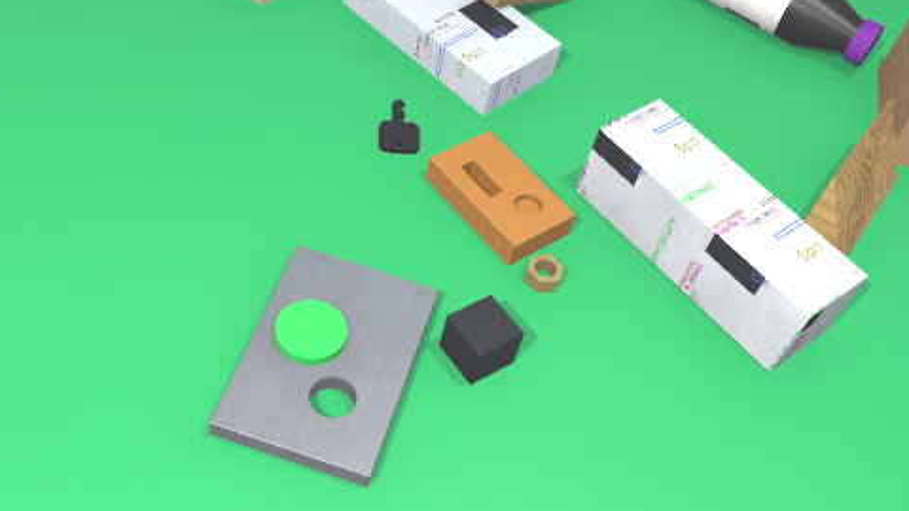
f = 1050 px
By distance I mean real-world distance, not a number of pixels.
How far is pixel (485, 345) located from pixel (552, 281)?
0.078 metres.
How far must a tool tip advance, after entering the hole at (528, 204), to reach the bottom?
0.005 metres.
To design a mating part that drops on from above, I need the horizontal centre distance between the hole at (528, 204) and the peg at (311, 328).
0.157 metres.
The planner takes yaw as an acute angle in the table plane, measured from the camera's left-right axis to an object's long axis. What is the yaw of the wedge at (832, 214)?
55°.
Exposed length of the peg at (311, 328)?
0.006 metres.
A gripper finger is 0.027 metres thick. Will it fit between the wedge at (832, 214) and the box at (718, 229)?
Yep.
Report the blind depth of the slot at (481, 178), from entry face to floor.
0.012 metres.
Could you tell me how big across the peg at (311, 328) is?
0.037 metres.
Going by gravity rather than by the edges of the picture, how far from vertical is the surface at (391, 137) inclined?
89°.
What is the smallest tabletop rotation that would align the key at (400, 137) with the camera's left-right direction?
88°.
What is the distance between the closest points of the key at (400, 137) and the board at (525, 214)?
0.019 metres.
